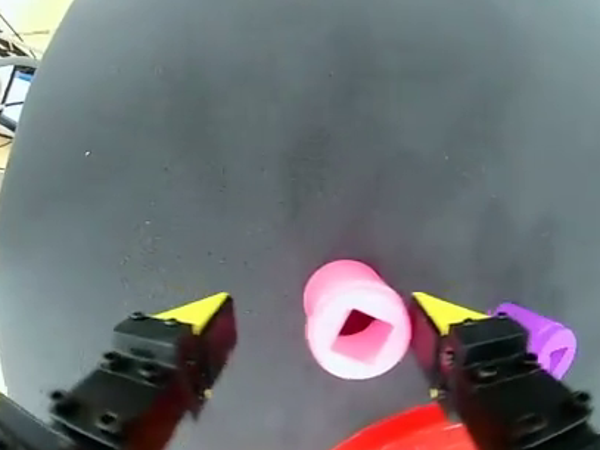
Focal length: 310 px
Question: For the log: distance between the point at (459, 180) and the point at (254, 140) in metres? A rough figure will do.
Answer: 0.11 m

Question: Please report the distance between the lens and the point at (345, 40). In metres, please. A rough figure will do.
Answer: 0.15 m

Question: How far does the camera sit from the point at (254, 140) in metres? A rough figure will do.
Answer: 0.15 m

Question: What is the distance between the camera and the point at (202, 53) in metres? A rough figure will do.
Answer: 0.15 m

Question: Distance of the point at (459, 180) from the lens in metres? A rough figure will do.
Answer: 0.15 m

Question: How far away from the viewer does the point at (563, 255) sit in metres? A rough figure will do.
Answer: 0.15 m

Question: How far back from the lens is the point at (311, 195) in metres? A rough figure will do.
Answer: 0.15 m

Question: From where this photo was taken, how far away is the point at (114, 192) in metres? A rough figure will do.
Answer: 0.15 m

